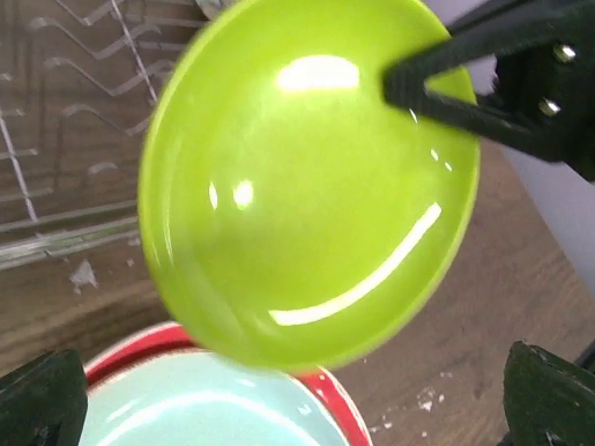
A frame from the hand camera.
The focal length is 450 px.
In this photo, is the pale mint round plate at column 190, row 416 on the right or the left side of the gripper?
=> left
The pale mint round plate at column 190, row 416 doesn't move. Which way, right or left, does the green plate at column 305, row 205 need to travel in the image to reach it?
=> left
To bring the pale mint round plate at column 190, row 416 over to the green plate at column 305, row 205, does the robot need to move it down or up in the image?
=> up
